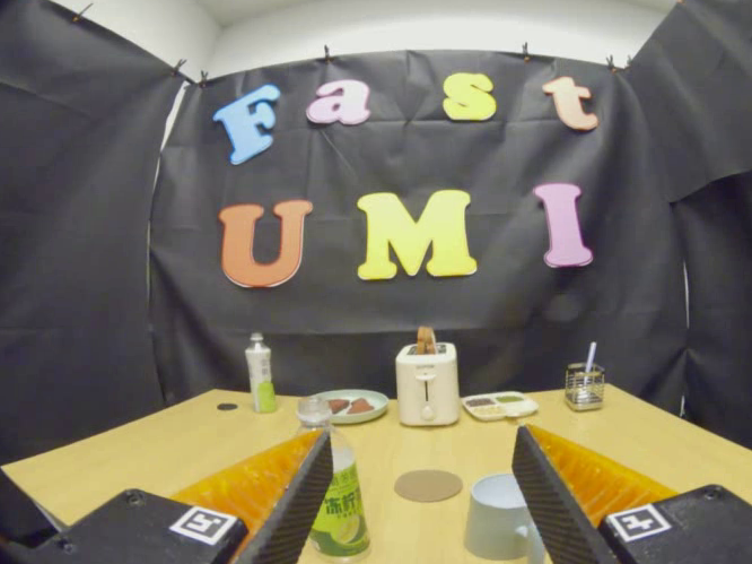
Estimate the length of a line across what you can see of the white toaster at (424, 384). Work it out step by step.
Real span ~ 12.1 cm
Edges: (396, 386), (458, 383)
Apparent span = sqrt((458 - 396)**2 + (386 - 383)**2) = 62 px
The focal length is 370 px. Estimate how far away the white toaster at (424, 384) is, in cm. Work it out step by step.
Distance = focal length * real span / apparent span = 370 * 12.1 / 62 = 72.2 cm
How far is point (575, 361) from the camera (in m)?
0.988
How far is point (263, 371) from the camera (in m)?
0.751
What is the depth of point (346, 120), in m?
1.059
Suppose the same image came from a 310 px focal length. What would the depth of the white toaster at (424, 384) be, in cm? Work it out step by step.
Distance = focal length * real span / apparent span = 310 * 12.1 / 62 = 60.5 cm
